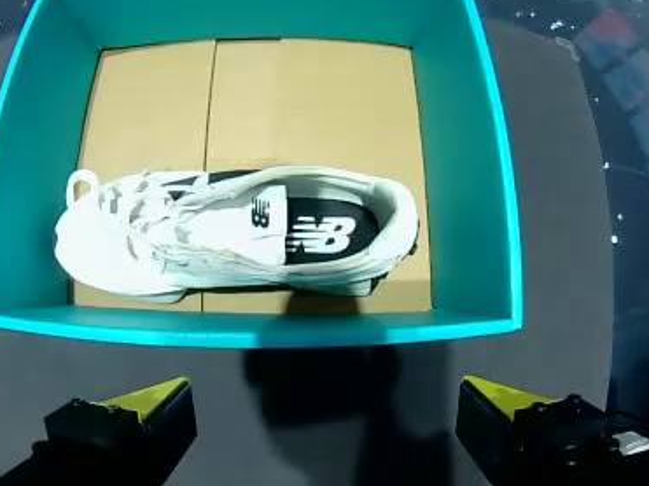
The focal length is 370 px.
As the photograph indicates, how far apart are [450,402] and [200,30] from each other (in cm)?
45.8

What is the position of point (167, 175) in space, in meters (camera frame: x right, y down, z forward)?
(-0.123, -0.053, 0.269)

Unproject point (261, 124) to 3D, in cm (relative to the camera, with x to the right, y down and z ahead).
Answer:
(-6.0, -11.3, 33.9)

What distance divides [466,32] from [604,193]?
31.1cm

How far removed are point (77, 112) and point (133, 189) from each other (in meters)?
0.159

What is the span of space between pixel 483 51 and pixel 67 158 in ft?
1.247

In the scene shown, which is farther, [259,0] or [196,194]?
[259,0]

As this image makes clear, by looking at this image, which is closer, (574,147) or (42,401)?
(42,401)

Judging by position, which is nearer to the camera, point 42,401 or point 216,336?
point 216,336

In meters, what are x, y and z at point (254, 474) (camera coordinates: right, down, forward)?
(-0.068, 0.223, 0.304)

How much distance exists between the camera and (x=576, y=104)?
0.397 m

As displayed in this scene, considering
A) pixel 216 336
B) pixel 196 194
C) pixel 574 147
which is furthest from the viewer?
pixel 574 147

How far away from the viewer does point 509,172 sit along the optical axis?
216 mm

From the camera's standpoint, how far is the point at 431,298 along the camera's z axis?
0.336 m

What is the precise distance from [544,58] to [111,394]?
66.2 cm

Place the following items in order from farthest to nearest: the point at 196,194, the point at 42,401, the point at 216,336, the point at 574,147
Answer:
the point at 574,147, the point at 42,401, the point at 196,194, the point at 216,336

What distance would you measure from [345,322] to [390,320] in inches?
1.26

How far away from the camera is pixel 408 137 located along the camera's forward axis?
0.353m

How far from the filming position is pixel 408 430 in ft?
1.062

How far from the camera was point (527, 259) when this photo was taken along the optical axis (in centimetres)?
35.9

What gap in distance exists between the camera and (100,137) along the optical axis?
32.1 cm

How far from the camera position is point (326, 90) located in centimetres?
35.0

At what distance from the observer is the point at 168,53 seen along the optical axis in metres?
0.337
